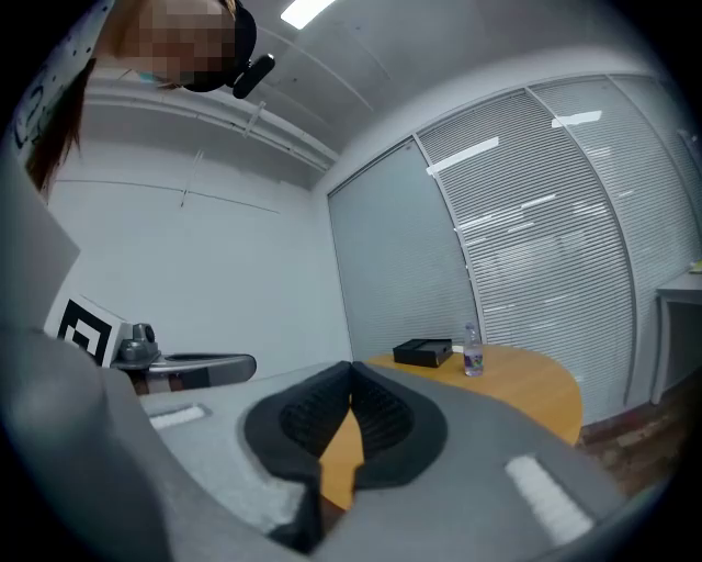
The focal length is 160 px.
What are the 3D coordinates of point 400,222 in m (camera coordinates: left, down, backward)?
(-0.402, -0.458, -1.267)

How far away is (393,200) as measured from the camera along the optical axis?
51.81 inches

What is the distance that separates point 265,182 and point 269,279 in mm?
1167

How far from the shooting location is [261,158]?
1667 millimetres

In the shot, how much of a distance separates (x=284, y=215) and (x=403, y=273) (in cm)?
139.1

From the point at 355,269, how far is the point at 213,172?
5.746ft

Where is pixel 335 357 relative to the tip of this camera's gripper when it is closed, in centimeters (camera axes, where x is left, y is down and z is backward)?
(15.5, 73.8, -146.2)

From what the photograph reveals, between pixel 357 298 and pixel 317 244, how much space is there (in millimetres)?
830

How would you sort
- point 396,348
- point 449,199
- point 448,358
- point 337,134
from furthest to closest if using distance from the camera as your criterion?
1. point 337,134
2. point 449,199
3. point 396,348
4. point 448,358

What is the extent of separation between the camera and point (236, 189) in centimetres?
134.8

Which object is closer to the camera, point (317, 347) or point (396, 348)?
point (396, 348)

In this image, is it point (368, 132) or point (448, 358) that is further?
point (368, 132)

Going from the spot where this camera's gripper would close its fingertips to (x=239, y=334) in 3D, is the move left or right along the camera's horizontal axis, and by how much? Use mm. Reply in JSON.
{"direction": "left", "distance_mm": 837}

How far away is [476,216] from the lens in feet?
2.93

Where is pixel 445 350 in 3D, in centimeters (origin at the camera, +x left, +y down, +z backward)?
(-47.8, 36.3, -73.0)

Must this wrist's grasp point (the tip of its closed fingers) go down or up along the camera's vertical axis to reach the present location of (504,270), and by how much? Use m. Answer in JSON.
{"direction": "up", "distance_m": 0.103}

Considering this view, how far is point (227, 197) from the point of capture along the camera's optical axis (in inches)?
49.76

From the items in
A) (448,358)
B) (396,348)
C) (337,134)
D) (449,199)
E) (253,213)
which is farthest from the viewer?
(337,134)

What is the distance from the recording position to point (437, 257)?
107.7 cm

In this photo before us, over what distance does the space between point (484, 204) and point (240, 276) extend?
1869 millimetres

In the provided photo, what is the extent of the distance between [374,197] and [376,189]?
0.260 feet

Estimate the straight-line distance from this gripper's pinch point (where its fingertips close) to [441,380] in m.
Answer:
0.66

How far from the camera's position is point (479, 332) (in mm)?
855

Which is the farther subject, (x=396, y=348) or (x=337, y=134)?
(x=337, y=134)

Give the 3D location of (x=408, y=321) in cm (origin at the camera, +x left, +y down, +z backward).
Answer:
(-43.4, 32.0, -119.2)

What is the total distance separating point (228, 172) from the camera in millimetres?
1314

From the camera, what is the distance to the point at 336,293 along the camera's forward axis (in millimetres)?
1654
